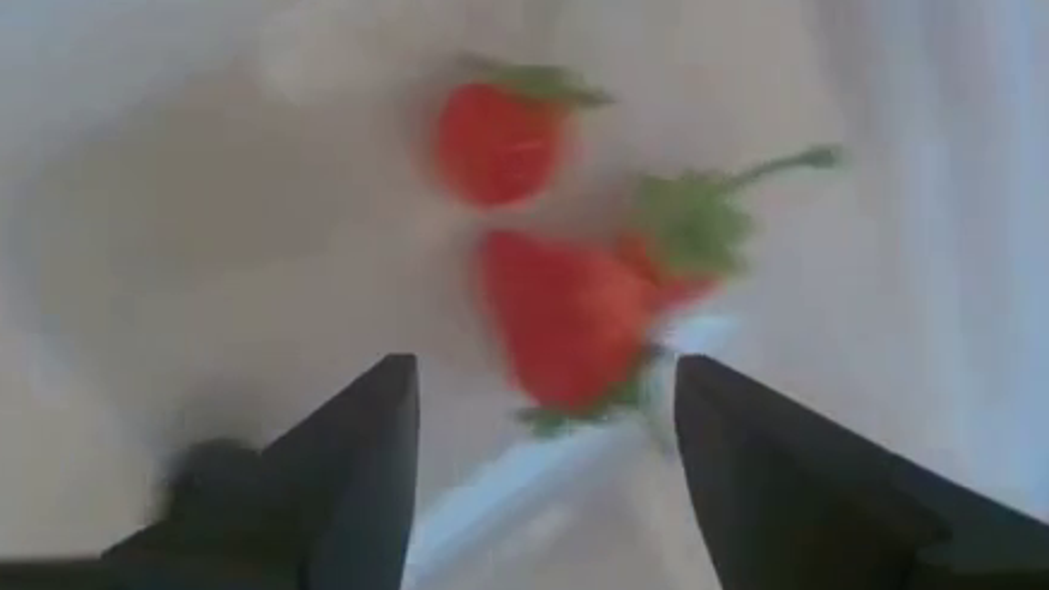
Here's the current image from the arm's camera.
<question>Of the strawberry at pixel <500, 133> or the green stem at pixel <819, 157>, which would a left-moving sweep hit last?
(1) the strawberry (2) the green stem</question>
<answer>(1) the strawberry</answer>
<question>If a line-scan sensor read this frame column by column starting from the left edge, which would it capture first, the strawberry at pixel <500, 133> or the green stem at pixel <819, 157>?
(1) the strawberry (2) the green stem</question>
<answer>(1) the strawberry</answer>
